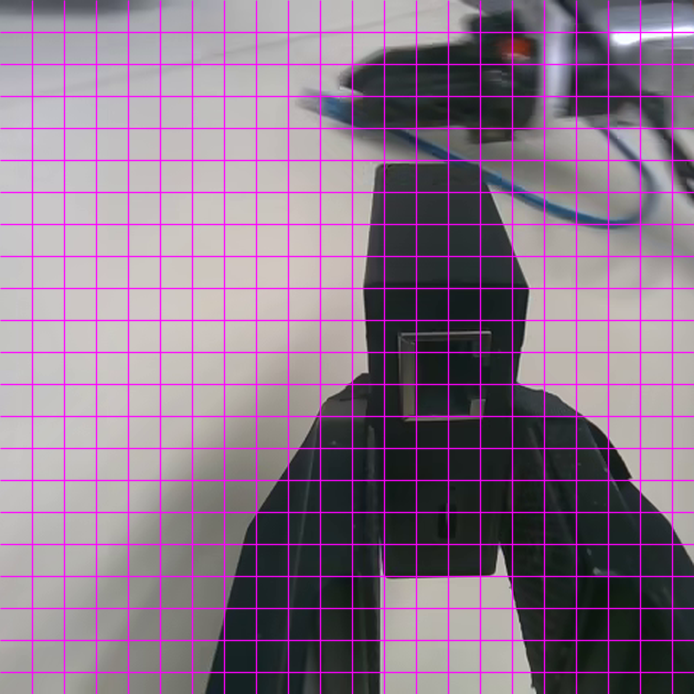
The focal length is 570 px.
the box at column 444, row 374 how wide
My estimate is 1.9 cm.
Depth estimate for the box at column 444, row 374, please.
Around 7.4 cm.
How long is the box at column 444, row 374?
Looks like 7.3 cm.
